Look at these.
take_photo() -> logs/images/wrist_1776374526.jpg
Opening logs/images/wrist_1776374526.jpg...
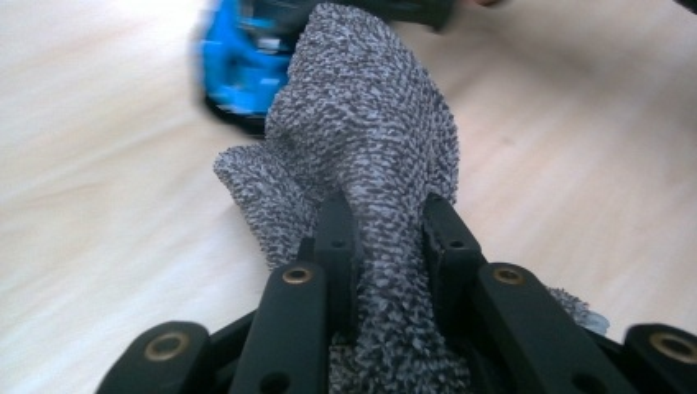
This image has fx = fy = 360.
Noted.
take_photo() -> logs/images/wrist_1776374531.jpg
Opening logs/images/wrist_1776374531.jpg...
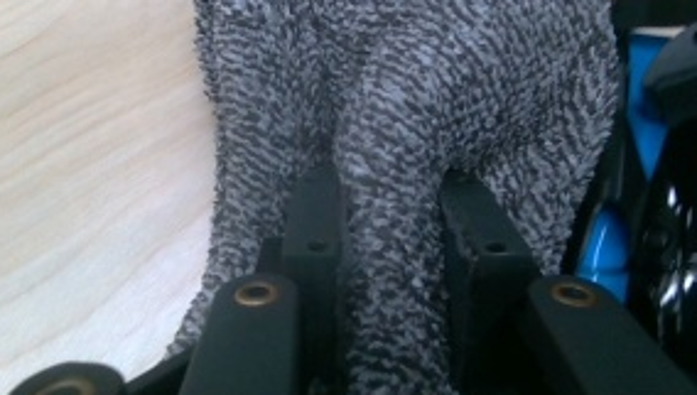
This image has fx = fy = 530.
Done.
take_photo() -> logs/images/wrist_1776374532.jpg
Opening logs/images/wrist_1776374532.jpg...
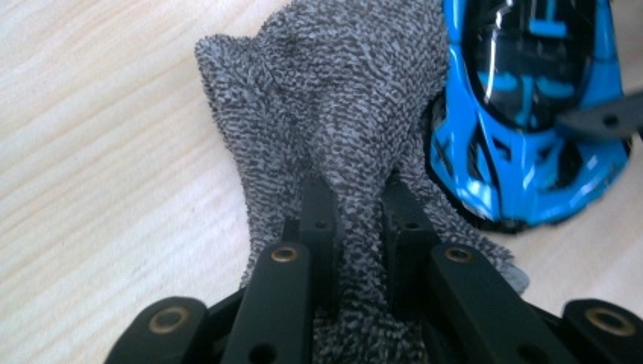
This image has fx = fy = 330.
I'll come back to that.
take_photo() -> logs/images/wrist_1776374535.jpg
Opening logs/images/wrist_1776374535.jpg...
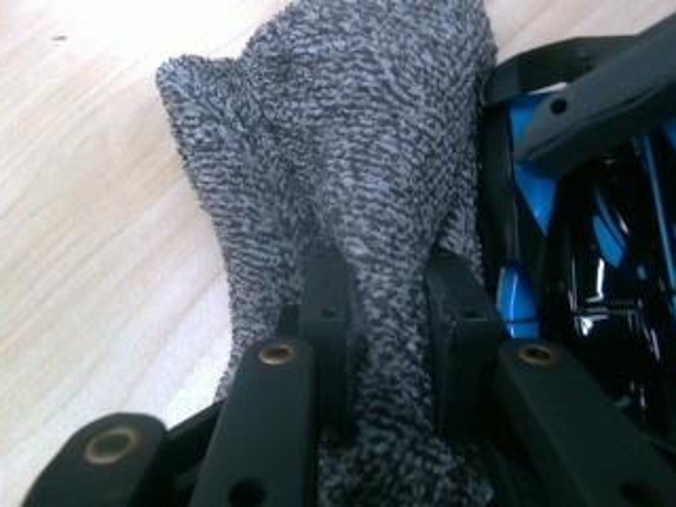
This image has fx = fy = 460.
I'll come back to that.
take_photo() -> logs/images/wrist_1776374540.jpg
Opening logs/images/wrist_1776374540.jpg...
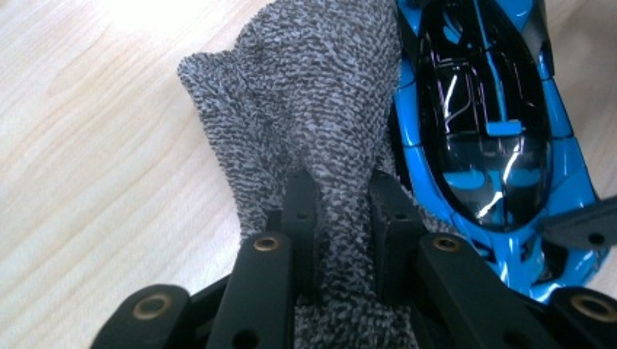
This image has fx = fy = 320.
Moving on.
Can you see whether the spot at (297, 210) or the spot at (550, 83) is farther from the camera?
The farther one is the spot at (550, 83).
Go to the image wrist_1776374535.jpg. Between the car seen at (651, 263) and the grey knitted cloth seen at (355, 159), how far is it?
About 6.8 centimetres apart.
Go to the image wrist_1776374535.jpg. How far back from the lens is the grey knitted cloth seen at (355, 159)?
About 8.1 centimetres from the camera.
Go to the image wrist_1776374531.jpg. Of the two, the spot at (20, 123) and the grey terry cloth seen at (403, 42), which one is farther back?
I think the spot at (20, 123).
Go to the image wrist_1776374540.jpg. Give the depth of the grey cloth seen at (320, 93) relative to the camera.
That's 8.1 centimetres.
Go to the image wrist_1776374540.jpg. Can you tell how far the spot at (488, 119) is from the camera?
It's roughly 11.1 centimetres from the lens.
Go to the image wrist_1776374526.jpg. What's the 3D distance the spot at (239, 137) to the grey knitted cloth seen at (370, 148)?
About 10.0 centimetres.
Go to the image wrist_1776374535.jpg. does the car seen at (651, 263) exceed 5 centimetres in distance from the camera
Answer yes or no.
yes
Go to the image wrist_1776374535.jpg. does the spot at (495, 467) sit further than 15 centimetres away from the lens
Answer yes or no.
no
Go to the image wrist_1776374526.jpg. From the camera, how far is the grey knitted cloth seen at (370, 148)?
About 9.2 centimetres from the camera.
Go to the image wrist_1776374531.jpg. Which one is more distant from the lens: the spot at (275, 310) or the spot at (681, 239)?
Probably the spot at (681, 239).
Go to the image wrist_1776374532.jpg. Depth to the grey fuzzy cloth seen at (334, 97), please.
Depth: 8.7 centimetres.
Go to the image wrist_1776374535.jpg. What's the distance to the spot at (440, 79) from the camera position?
Approximately 8.4 centimetres.
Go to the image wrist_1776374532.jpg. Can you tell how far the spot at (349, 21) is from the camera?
Estimated at 9.0 centimetres.
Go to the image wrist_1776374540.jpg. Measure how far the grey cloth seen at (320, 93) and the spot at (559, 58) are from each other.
roughly 13.8 centimetres
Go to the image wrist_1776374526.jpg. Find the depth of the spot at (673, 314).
The spot at (673, 314) sits about 17.5 centimetres away.
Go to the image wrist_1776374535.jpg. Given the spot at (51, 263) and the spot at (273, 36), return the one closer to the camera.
Looks like the spot at (273, 36).
